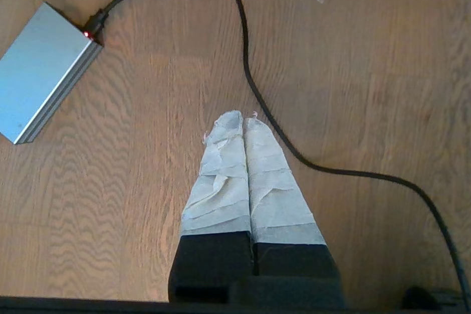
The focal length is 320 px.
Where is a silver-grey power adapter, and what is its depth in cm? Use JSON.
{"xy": [33, 73], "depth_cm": 52.7}
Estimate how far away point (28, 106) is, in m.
0.531
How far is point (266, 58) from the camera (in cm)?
56.6
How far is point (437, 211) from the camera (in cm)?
56.7
